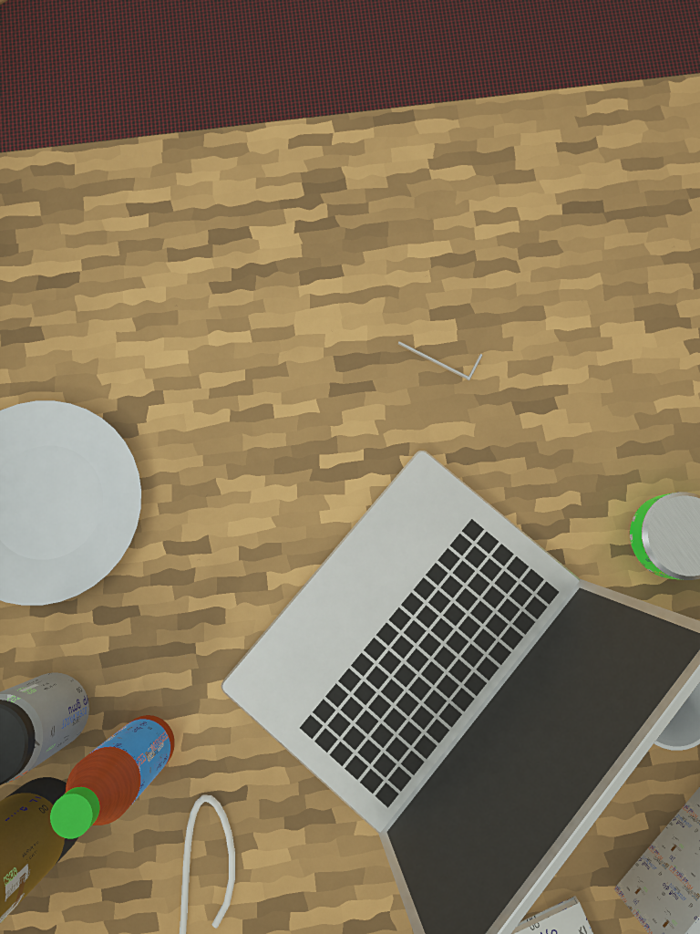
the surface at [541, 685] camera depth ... 55 cm
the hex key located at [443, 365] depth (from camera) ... 65 cm
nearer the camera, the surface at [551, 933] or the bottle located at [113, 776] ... The bottle located at [113, 776]
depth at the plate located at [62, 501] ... 63 cm
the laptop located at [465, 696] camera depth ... 60 cm
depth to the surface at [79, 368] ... 66 cm
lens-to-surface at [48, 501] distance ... 63 cm
